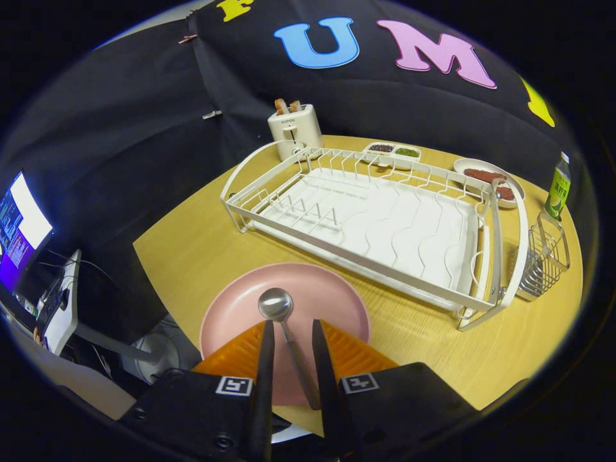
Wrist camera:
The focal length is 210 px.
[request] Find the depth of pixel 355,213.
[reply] About 0.337 m.
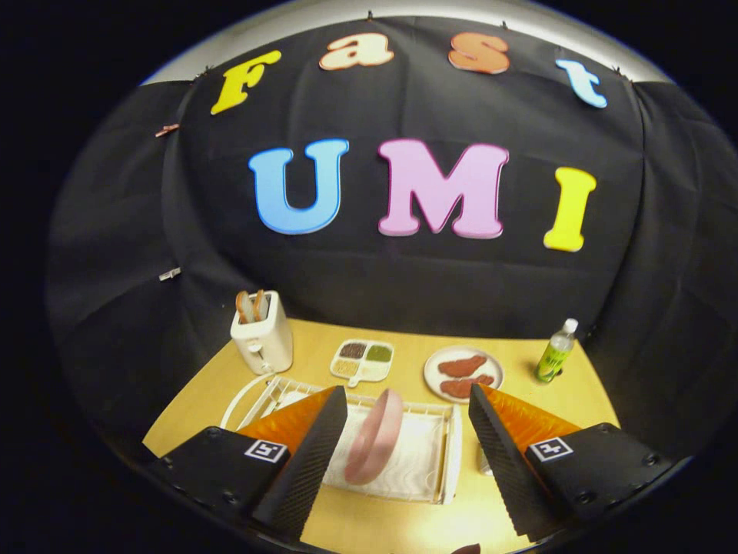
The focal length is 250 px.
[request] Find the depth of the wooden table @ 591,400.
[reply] About 0.343 m.
